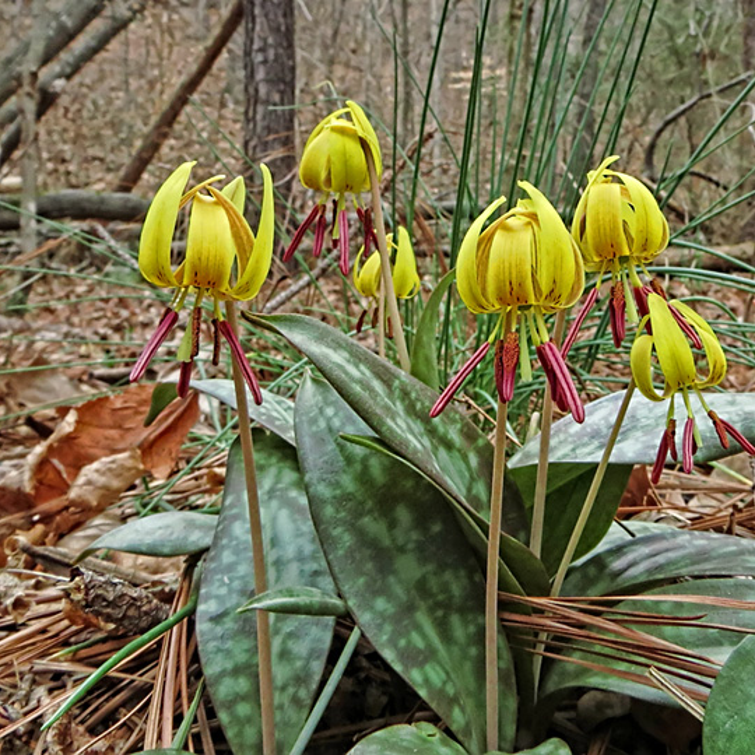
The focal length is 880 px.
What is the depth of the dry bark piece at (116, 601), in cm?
38.5
